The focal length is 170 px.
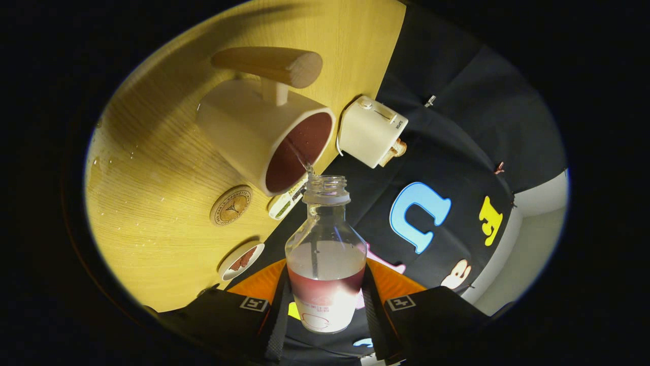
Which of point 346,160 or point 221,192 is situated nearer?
point 221,192

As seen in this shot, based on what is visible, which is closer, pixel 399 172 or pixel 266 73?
pixel 266 73

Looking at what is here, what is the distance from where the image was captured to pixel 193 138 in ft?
0.438

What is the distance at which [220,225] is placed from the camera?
0.238 m

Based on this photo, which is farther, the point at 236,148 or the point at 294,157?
the point at 294,157

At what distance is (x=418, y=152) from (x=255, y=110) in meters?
0.823

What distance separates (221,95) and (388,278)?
235 millimetres

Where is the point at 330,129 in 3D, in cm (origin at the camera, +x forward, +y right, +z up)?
(15.7, 0.0, 6.8)

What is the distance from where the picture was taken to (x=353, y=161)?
0.706 meters

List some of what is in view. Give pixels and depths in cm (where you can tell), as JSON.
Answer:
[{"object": "long wooden bar handle", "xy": [267, 64]}, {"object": "printed emblem", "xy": [231, 205], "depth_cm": 24.7}]

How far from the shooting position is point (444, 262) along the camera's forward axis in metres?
0.639

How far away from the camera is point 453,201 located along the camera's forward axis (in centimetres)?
70.0

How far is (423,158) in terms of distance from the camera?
73.6cm

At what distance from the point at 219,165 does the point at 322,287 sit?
8.44 inches

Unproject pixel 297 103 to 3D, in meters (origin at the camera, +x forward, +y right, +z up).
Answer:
(0.109, -0.025, 0.075)

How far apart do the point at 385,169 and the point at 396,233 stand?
12.82 inches

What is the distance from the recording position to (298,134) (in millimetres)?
159

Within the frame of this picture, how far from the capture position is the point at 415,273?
625 mm
